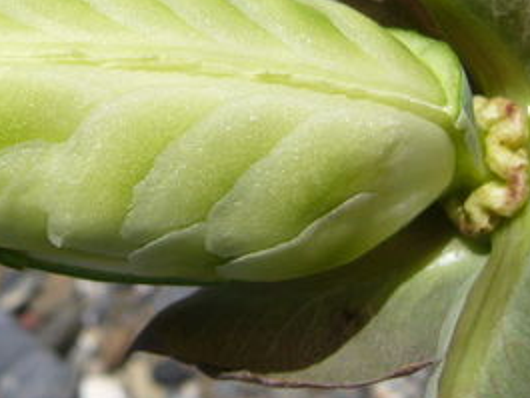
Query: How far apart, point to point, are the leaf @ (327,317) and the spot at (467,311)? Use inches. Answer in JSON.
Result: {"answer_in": 0.3}
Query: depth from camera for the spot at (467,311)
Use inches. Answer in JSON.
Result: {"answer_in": 4.4}
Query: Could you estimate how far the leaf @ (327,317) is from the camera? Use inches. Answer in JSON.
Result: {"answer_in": 4.5}
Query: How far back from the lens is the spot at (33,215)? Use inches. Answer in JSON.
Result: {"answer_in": 4.1}
